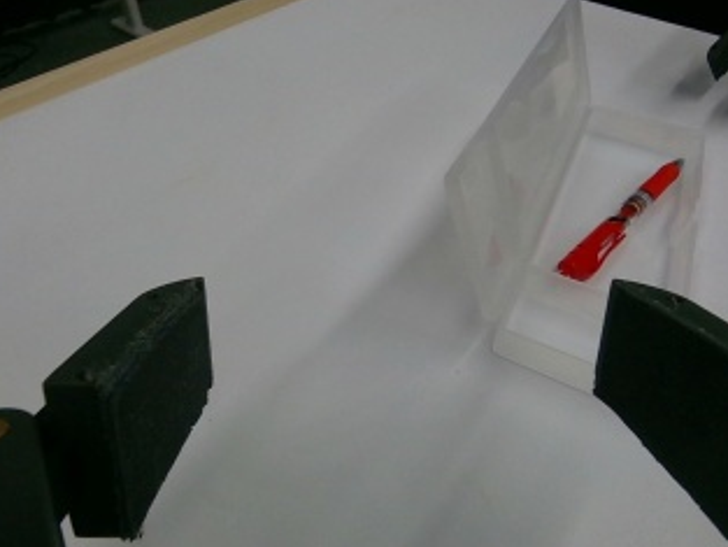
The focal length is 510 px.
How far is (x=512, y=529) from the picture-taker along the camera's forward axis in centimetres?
18.1

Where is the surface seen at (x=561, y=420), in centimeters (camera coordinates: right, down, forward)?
(8.2, 6.1, 20.9)

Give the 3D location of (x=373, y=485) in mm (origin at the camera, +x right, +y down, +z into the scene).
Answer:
(3, 80, 190)

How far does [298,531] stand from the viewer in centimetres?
17.9

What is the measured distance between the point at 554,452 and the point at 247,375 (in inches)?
5.15

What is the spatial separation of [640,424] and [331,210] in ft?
0.744

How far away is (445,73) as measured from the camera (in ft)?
1.340

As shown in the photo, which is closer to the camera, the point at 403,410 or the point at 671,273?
the point at 403,410

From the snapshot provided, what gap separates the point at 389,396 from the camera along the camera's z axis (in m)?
0.215

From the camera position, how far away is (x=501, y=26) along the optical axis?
0.473 metres

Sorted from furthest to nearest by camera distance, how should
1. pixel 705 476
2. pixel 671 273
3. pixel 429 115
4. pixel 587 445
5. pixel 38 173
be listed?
1. pixel 429 115
2. pixel 38 173
3. pixel 671 273
4. pixel 587 445
5. pixel 705 476

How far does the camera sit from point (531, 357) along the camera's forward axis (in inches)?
8.88

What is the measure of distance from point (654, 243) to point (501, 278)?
115mm

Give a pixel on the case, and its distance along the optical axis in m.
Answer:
[671,143], 0.345 m

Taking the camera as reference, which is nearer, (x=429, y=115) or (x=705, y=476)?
(x=705, y=476)

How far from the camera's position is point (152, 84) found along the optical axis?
38.9 centimetres

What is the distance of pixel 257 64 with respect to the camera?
41.5 centimetres

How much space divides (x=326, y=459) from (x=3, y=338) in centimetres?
16.2

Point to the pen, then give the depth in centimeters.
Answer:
(617, 222), 27.7 centimeters
